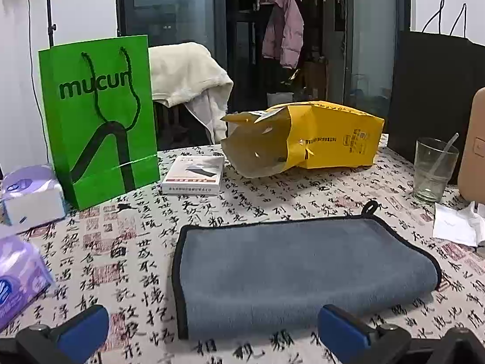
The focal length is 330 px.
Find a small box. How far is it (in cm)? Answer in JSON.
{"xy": [194, 182], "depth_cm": 53.7}
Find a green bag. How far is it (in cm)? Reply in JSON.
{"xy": [99, 118], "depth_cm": 47.2}
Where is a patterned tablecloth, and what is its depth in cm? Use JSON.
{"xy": [137, 242], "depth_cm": 42.8}
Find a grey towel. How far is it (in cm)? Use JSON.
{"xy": [300, 273], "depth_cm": 34.0}
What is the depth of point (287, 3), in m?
2.269
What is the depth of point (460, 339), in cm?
7.2
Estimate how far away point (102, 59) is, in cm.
43.5
